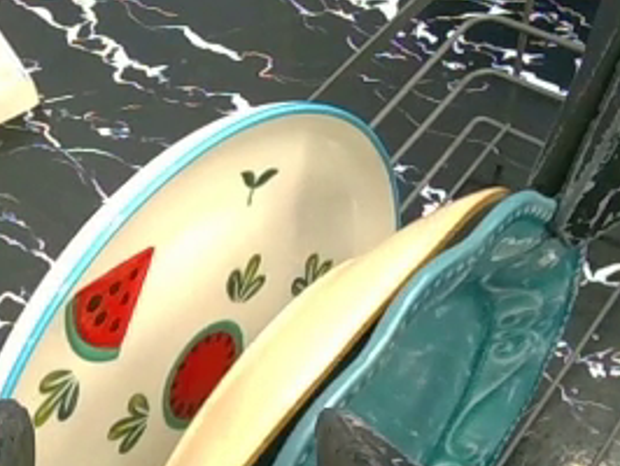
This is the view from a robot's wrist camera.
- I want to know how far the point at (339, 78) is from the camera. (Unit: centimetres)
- 54.9 centimetres
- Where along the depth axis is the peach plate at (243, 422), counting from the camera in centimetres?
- 19.7 centimetres
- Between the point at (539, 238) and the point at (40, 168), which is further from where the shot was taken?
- the point at (40, 168)
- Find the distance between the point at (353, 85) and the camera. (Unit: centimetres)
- 55.2 centimetres
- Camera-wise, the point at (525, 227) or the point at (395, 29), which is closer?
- the point at (525, 227)
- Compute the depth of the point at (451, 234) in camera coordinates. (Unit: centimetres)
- 21.9 centimetres
